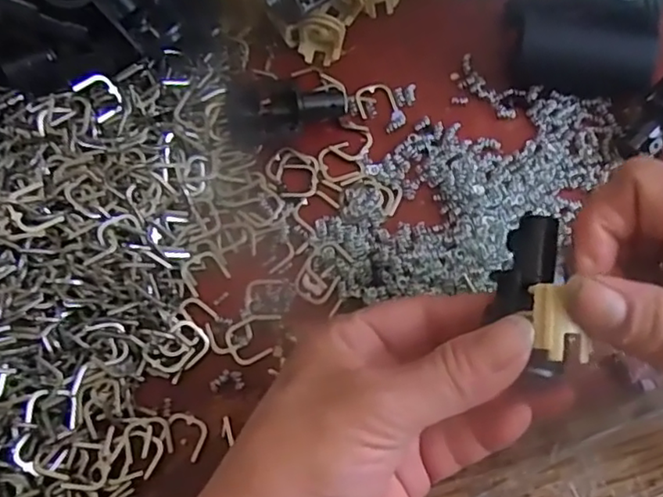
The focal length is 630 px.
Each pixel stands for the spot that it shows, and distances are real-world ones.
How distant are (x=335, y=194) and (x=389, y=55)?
0.08 m

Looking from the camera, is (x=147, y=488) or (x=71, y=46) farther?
(x=71, y=46)

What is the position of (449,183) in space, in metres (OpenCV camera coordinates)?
(0.054, -0.030, 0.284)

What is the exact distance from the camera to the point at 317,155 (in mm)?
299

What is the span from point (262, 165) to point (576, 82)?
155 millimetres

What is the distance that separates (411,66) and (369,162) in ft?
0.18

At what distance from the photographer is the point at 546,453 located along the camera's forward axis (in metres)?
0.24

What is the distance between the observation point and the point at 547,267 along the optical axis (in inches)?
7.65

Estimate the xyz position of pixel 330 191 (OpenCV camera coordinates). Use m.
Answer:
(0.000, -0.026, 0.293)

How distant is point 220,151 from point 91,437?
0.14 meters

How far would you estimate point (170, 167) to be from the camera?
0.29 metres

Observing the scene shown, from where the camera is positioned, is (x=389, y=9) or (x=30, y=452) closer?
(x=30, y=452)

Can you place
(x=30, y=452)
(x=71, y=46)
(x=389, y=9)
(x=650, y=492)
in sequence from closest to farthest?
(x=650, y=492) < (x=30, y=452) < (x=71, y=46) < (x=389, y=9)

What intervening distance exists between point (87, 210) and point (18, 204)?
0.084 ft

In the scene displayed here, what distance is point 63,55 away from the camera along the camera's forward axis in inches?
11.37

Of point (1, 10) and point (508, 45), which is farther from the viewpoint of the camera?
point (508, 45)

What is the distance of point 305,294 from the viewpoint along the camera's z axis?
0.911 ft

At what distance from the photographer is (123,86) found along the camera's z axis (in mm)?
300

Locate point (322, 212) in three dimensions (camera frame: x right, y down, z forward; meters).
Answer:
(-0.004, -0.017, 0.290)

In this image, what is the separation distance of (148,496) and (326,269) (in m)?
0.12

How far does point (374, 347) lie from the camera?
204mm

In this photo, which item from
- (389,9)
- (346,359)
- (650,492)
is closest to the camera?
(346,359)

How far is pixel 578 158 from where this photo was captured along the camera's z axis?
0.930 ft
